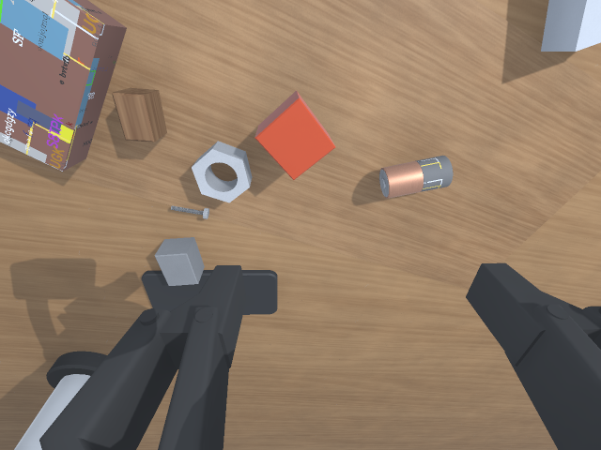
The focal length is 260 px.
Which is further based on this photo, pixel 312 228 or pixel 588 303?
pixel 588 303

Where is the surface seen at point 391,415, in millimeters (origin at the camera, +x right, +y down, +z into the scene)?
(184, 388, 526)

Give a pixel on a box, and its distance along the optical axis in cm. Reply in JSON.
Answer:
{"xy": [54, 76], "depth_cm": 14.8}

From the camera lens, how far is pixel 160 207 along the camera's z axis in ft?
0.758

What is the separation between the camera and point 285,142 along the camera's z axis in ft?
0.553

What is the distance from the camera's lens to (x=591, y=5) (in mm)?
147

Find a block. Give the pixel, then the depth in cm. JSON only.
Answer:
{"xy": [294, 136], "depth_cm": 16.7}

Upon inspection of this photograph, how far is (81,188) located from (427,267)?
0.346 meters

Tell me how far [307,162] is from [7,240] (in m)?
0.291

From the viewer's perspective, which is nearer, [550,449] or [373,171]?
[373,171]

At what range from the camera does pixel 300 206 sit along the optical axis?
239 mm

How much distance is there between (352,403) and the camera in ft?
1.583

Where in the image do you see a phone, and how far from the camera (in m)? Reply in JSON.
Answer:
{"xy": [174, 296], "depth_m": 0.284}

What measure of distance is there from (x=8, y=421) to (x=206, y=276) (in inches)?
20.29

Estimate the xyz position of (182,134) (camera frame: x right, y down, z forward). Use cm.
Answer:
(-9.0, -6.9, 19.7)

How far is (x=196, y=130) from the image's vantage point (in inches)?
7.72

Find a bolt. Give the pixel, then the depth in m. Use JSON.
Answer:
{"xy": [192, 211], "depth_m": 0.227}

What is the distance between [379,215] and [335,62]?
0.445 feet

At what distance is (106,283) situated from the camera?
0.278m

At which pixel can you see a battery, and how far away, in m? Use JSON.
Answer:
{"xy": [416, 176], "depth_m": 0.202}

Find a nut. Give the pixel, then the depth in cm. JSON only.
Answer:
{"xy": [216, 184], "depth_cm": 21.0}

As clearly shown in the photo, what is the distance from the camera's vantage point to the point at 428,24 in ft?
0.552

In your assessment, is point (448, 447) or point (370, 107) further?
point (448, 447)
